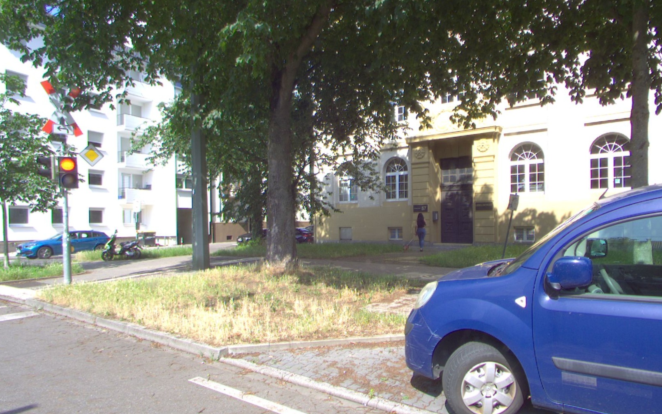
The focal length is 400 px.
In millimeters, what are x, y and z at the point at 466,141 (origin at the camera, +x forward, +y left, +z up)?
(19852, -6737, 3134)

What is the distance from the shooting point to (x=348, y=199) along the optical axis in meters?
24.4

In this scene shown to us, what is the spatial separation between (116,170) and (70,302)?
2896cm

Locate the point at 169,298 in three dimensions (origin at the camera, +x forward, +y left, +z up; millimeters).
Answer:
(7173, 2807, -1548)

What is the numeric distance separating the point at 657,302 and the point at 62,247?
84.2ft

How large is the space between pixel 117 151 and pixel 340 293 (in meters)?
31.3

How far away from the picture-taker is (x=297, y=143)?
15252 millimetres

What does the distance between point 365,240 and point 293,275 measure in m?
14.3

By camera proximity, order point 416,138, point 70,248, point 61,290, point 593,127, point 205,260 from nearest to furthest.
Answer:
point 61,290 < point 205,260 < point 593,127 < point 416,138 < point 70,248

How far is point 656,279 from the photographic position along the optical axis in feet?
11.2

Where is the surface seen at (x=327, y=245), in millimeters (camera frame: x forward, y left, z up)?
(19890, 174, -1844)

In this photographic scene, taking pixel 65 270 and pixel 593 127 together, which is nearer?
pixel 65 270

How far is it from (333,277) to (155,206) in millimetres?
29686

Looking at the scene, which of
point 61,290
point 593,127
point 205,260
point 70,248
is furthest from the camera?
point 70,248

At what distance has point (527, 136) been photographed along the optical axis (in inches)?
706

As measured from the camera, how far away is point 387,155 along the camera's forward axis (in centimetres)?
2242

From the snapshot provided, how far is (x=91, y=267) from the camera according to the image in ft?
50.3

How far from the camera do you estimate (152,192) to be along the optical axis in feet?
113

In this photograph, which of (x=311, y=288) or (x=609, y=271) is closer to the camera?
(x=609, y=271)

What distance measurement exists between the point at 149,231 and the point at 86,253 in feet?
42.8

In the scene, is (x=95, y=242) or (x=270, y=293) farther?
(x=95, y=242)

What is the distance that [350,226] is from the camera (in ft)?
77.4

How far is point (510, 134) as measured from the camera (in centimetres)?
1835
